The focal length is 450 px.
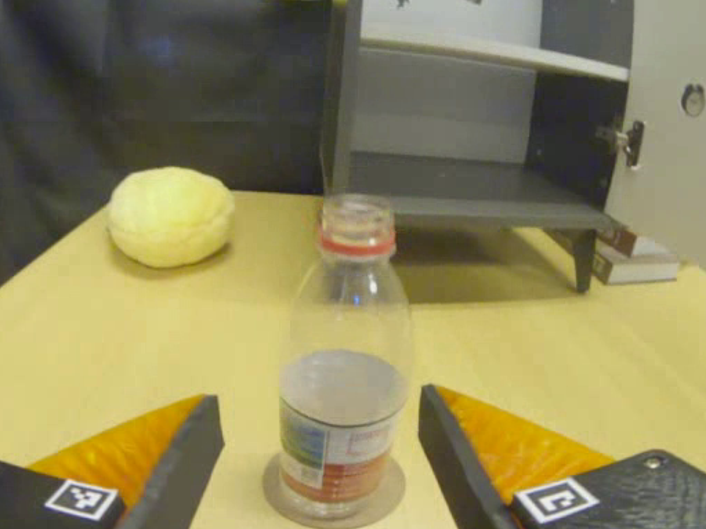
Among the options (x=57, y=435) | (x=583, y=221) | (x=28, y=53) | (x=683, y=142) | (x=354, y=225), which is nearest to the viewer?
(x=354, y=225)

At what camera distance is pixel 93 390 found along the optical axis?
347 millimetres

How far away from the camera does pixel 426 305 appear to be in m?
0.568

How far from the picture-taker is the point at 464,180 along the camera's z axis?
63.3cm

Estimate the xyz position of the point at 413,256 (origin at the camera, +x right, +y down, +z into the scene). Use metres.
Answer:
(0.096, -0.013, 0.695)

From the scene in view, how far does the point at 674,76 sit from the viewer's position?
14.38 inches

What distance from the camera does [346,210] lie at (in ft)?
0.628

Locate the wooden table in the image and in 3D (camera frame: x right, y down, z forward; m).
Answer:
[61,343], at (-0.305, 0.113, 0.393)

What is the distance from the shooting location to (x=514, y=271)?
26.56 inches

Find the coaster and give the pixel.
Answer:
[337,522]

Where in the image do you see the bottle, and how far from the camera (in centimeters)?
(344,363), 19.1 centimeters

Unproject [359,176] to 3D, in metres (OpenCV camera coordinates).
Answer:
(0.010, -0.138, 0.596)

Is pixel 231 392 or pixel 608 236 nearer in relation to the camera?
pixel 231 392

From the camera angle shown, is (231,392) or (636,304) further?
(636,304)

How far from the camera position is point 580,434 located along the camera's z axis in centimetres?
36.0

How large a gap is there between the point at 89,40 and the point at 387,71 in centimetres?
63.0

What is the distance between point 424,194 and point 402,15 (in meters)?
0.385

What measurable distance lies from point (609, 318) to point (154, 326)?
59.7 centimetres

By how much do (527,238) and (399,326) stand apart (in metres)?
0.693

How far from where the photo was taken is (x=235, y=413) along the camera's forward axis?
1.196ft
